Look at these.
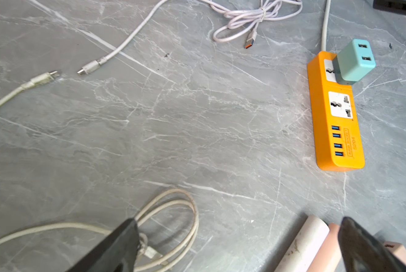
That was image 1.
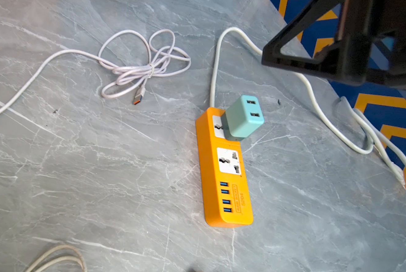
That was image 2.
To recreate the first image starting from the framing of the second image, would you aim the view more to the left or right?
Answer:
left
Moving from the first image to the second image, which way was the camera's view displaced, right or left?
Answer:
right
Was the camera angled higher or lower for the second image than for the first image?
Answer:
higher
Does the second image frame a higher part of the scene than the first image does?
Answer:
yes
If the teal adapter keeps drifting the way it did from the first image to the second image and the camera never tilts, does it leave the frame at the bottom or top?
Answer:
bottom
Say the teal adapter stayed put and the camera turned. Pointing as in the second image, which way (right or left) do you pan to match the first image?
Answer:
left
